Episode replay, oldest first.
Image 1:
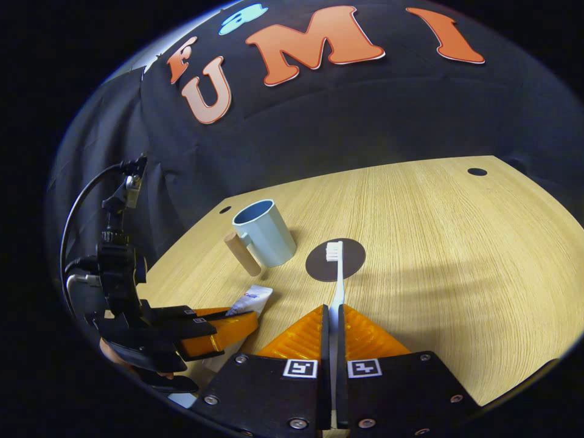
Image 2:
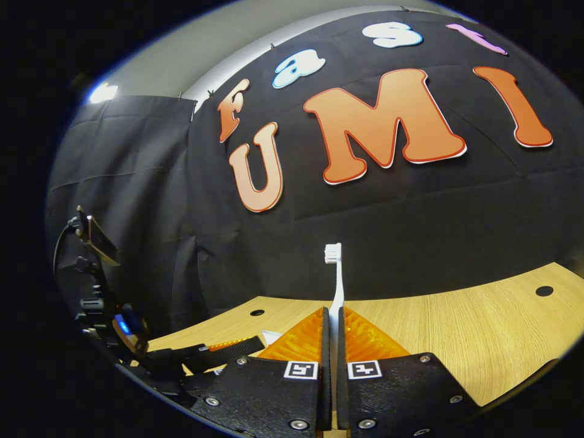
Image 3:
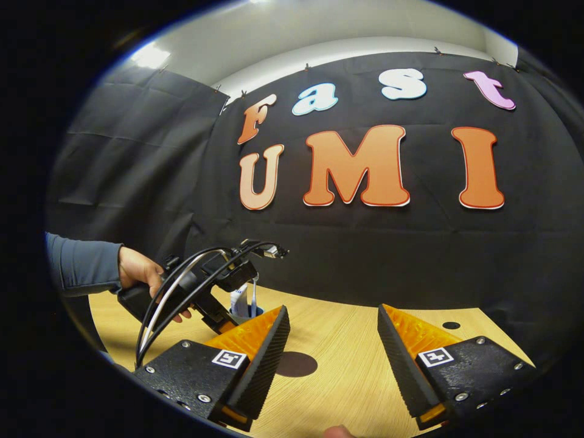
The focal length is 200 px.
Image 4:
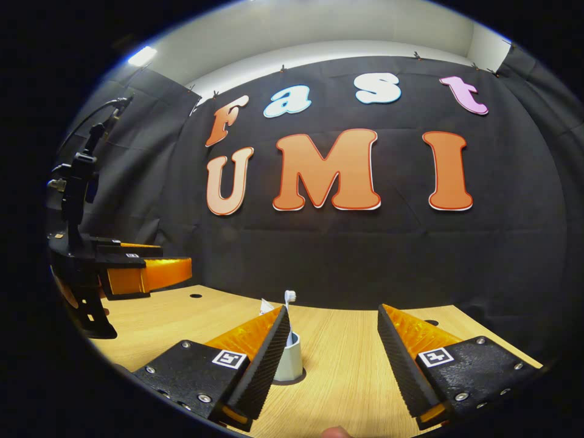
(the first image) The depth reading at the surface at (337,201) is 43.8cm.
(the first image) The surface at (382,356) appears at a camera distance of 6.7cm.
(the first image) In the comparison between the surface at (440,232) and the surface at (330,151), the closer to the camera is the surface at (440,232).
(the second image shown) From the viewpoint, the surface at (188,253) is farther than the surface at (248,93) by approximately 18.8cm.
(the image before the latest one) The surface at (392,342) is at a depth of 8.5cm.
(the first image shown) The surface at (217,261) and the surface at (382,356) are 41.0cm apart.
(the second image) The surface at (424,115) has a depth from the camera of 29.2cm.
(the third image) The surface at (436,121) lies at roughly 40.2cm from the camera.
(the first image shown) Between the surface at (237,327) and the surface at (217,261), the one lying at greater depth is the surface at (217,261).
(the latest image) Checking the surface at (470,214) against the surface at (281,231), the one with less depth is the surface at (470,214).
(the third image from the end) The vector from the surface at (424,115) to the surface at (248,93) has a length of 68.0cm.
